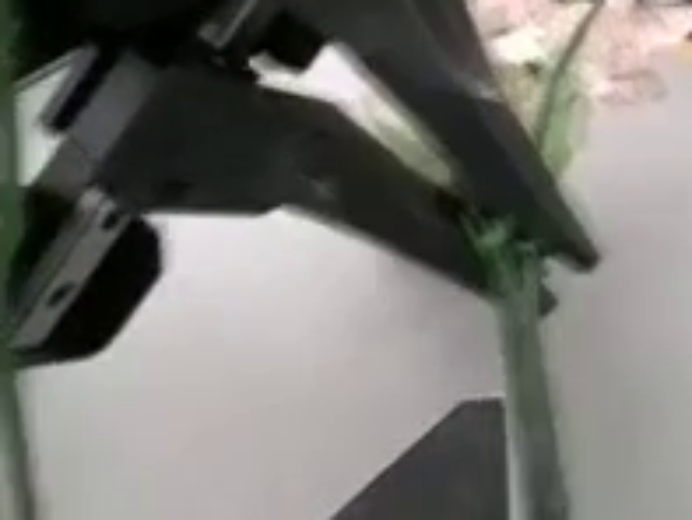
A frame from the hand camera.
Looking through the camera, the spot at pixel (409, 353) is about 35 cm away.
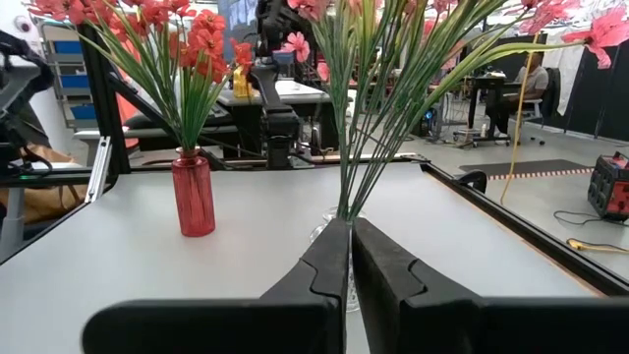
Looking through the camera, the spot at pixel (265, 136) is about 74 cm away.
